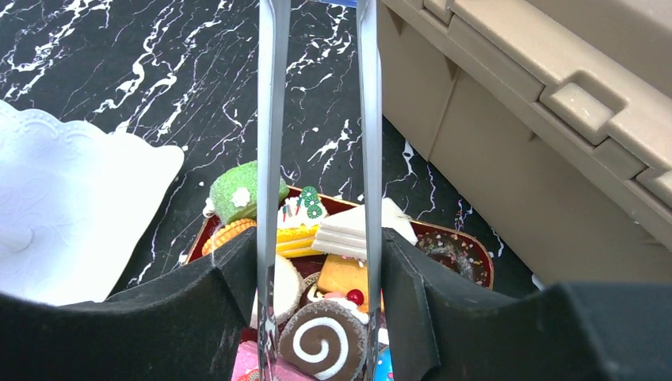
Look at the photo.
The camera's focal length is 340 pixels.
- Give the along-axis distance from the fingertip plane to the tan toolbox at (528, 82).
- Approx. 0.051 metres
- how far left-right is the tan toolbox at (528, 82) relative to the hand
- Right: 0.094 metres
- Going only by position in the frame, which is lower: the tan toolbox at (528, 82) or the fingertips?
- The fingertips
